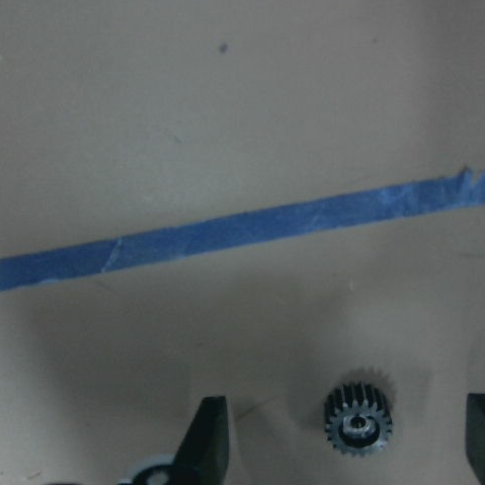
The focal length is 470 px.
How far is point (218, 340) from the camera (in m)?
0.152
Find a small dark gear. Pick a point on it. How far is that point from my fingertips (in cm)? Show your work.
Where the fingertips would meet: at (344, 412), depth ~ 16.0 cm
Small dark gear: at (356, 408), depth ~ 15.0 cm
Forward = object depth - fingertip depth = 15.0 - 16.0 = -1.0 cm
Right of the fingertips ~ 0.3 cm
Down from the fingertips ~ -0.5 cm
Straight-line distance = sqrt(forward**2 + right**2 + down**2) = sqrt((-1.0)**2 + 0.3**2 + (-0.5)**2) = 1.2 cm
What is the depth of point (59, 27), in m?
0.125
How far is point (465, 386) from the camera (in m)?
0.158
